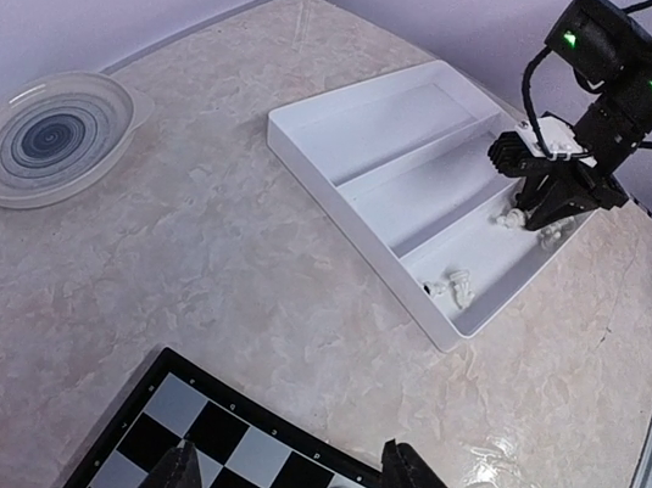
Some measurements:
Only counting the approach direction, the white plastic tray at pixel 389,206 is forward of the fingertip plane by 303 mm.
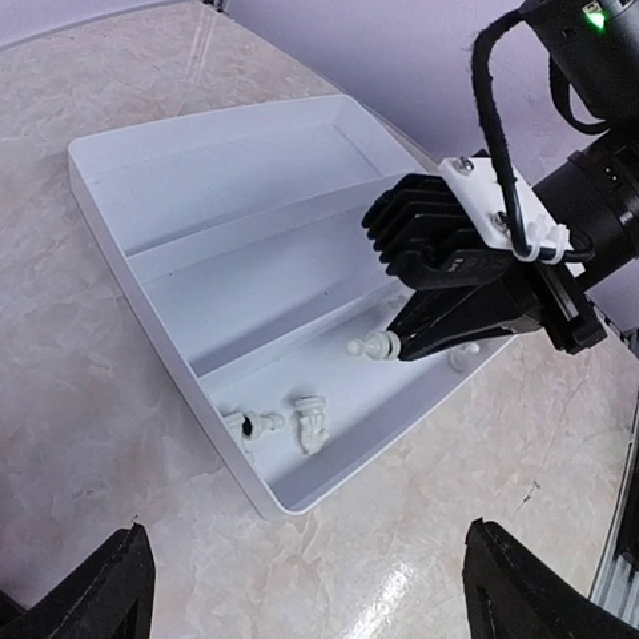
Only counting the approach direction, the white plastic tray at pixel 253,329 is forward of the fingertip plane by 192 mm.
